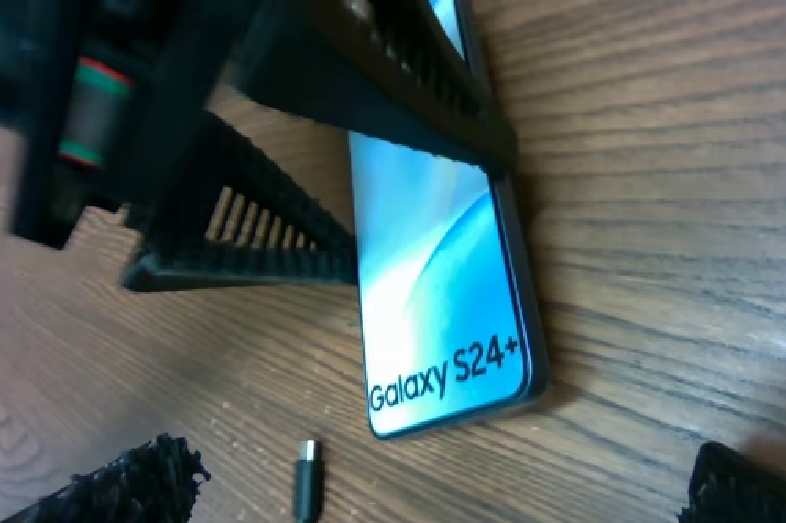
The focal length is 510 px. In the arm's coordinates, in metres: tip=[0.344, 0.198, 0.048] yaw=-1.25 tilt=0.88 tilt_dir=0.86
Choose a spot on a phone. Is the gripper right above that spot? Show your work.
Phone: at (456, 360)
Going straight down, the gripper lands at: (556, 457)
Offset right in the image ≈ -0.018 m
Offset up in the image ≈ 0.025 m
Image right, in the arm's axes = (cos(yaw), sin(yaw)) = (cos(-1.25), sin(-1.25)) = (0.315, -0.949)
Image up, in the arm's axes = (-sin(yaw), cos(yaw)) = (0.949, 0.315)
Move = offset right × image right + offset up × image up = -0.018 × (0.315, -0.949) + 0.025 × (0.949, 0.315) = (0.018, 0.025) m
Target = tip + move = (0.344, 0.198) + (0.018, 0.025) = (0.362, 0.223) m
Distance to move = √(0.018² + 0.025²) = 0.031 m
Lined up (within 0.02 m)? 0.031 ≥ 0.02, so no
